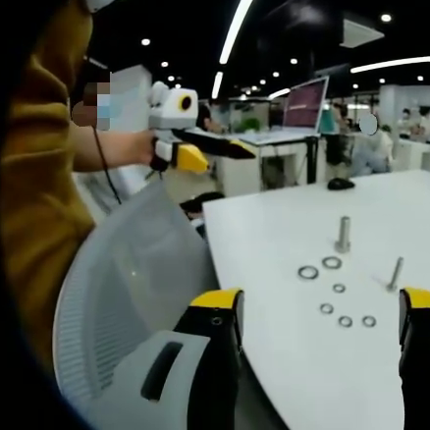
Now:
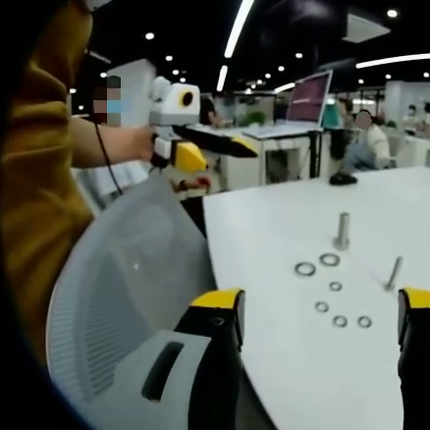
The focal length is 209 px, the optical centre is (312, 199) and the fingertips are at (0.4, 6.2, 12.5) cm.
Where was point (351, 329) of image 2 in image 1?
[355, 329]
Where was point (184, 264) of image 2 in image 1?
[185, 269]
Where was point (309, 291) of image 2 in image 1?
[313, 293]
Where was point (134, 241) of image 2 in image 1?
[136, 248]
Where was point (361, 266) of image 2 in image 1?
[363, 268]
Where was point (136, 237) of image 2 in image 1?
[138, 243]
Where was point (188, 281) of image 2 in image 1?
[190, 286]
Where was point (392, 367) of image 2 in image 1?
[393, 367]
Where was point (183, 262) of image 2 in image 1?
[184, 268]
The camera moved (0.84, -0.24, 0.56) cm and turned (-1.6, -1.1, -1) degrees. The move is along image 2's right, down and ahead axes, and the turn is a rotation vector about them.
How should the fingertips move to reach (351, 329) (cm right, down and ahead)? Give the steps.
Same point in image 1: (355, 329)
Lens distortion: too large to triangulate
Depth ≈ 21.7 cm
Right of the camera ≈ 4.8 cm
Down from the camera ≈ 15.9 cm
From the fingertips = (right, down, depth) - fingertips = (4.8, 15.9, 21.7) - (0.4, 6.2, 12.5) = (4.4, 9.7, 9.2) cm
Between the fingers? no
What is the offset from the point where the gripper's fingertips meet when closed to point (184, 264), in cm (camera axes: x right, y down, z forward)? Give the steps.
Same point in image 1: (185, 269)
Lens distortion: too large to triangulate
Depth ≈ 27.9 cm
Right of the camera ≈ -20.7 cm
Down from the camera ≈ 10.4 cm
From the fingertips = (right, down, depth) - fingertips = (-20.7, 10.4, 27.9) - (0.4, 6.2, 12.5) = (-21.1, 4.2, 15.4) cm
Between the fingers? no
